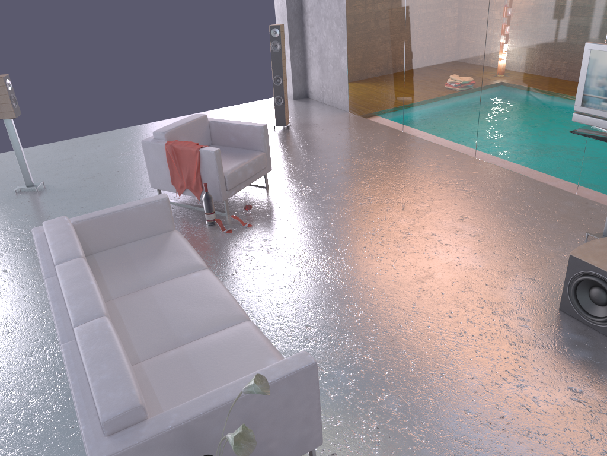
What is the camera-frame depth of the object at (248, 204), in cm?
540.2
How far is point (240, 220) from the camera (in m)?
5.186
